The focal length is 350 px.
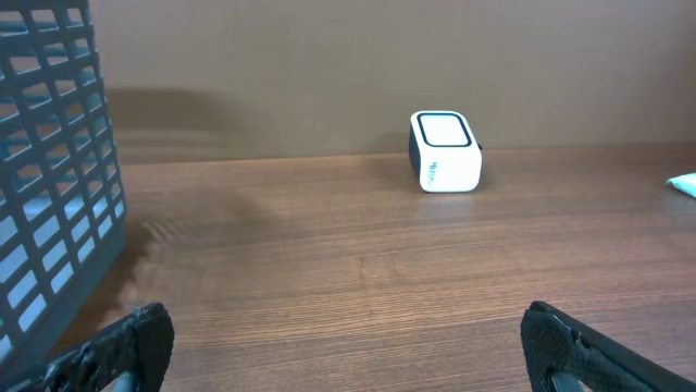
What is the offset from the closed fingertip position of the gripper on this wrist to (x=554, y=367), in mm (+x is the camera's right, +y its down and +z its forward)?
(49, 6, -14)

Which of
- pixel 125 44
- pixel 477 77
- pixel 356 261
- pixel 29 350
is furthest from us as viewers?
pixel 477 77

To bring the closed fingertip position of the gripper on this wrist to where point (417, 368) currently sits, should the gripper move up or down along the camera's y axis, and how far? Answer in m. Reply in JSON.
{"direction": "down", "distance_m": 0.099}

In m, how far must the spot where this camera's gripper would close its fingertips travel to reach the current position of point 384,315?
0.24

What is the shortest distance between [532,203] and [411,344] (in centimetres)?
31.2

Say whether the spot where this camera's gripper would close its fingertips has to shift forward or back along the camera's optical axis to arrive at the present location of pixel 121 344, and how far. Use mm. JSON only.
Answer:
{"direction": "back", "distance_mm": 20}

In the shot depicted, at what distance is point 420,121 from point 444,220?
17.2cm

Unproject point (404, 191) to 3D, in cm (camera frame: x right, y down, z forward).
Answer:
(8.1, -0.8, 52.2)

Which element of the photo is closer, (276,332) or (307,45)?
(276,332)

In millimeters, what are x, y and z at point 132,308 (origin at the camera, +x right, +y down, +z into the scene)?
(-198, 102, 319)

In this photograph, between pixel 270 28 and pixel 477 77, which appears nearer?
pixel 270 28

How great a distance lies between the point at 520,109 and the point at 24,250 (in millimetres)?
698

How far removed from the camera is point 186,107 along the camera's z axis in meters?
0.56

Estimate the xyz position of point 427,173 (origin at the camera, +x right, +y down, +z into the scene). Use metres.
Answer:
(0.113, -0.033, 0.503)

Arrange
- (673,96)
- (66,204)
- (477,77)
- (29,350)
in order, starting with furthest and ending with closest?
(673,96) > (477,77) > (66,204) > (29,350)

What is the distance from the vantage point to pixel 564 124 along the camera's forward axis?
67.1 cm

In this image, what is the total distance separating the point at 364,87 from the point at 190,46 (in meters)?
0.27

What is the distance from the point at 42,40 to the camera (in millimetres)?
248

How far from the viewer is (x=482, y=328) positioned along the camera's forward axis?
1.010ft

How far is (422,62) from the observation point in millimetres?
576

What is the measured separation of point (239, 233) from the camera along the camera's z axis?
1.388 feet

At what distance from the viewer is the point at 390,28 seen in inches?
21.39

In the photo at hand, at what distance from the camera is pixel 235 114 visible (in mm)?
577

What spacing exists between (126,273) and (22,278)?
126mm

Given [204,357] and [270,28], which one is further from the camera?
[270,28]

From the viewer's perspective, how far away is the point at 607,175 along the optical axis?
1.895 feet

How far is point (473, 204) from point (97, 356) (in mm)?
481
